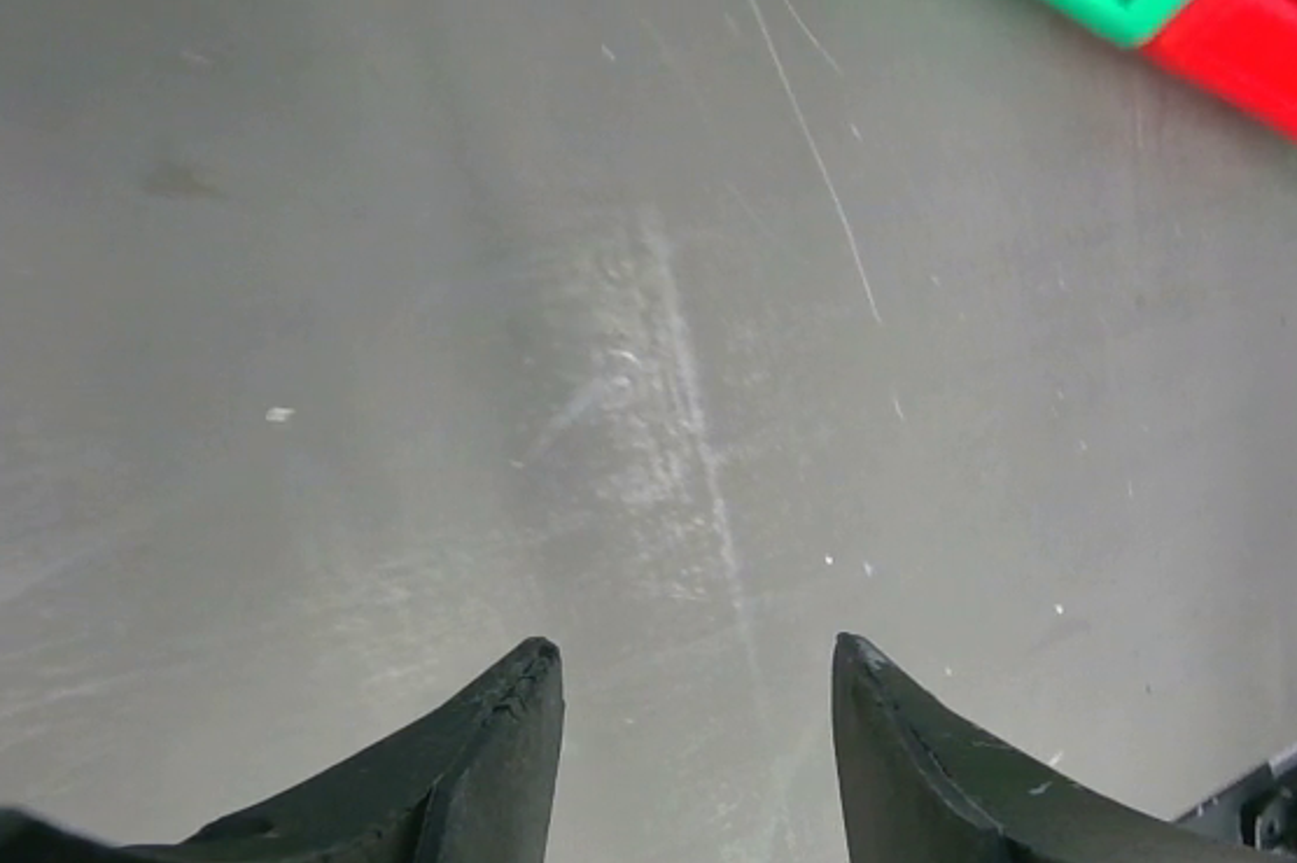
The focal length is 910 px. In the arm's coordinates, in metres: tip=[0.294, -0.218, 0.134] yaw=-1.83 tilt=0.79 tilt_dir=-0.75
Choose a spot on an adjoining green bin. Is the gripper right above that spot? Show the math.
Adjoining green bin: pixel (1130, 17)
Going straight down, the gripper lands at: (518, 540)
Error right in the picture ~ 0.170 m
Error up in the picture ~ 0.144 m
Picture right, in the arm's axes = (cos(yaw), sin(yaw)) = (cos(-1.83), sin(-1.83)) = (-0.256, -0.967)
Picture up, in the arm's axes = (-sin(yaw), cos(yaw)) = (0.967, -0.256)
Move = error right * picture right + error up * picture up = 0.170 * (-0.256, -0.967) + 0.144 * (0.967, -0.256) = (0.096, -0.201) m
Goal = tip + move = (0.294, -0.218) + (0.096, -0.201) = (0.390, -0.419) m
Distance to move = sqrt(0.096**2 + (-0.201)**2) = 0.223 m
Lined up (within 0.02 m)? 0.223 >= 0.02, so no
